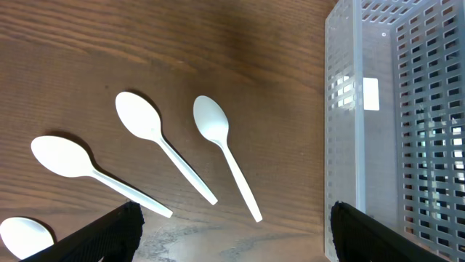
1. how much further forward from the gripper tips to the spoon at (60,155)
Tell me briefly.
Something like 15.3cm.
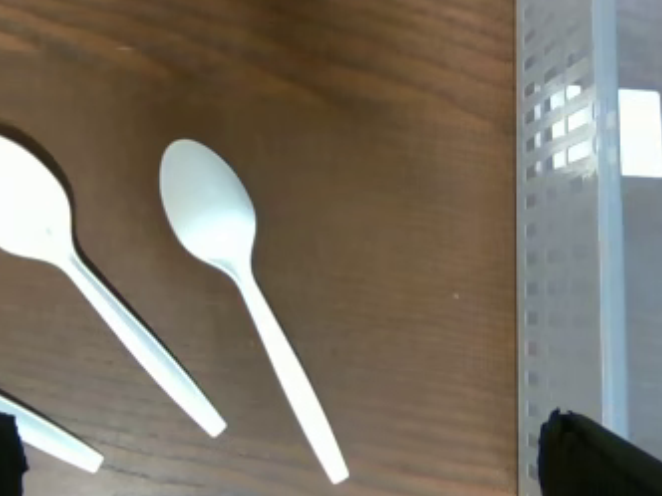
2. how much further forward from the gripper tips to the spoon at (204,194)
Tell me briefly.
Something like 19.8cm.
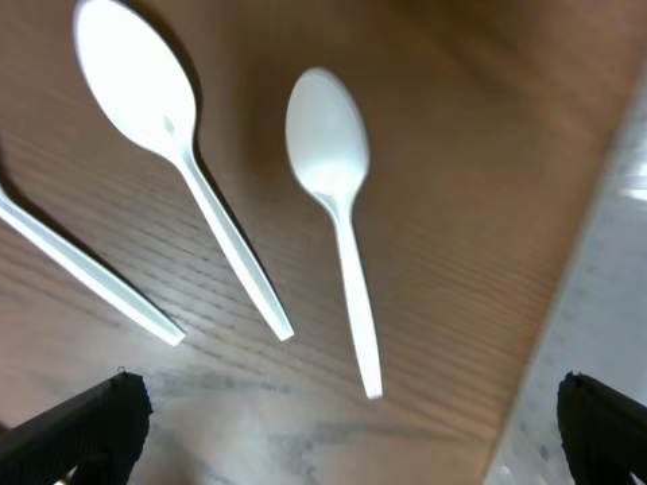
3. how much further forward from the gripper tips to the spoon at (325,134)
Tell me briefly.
Something like 13.7cm.
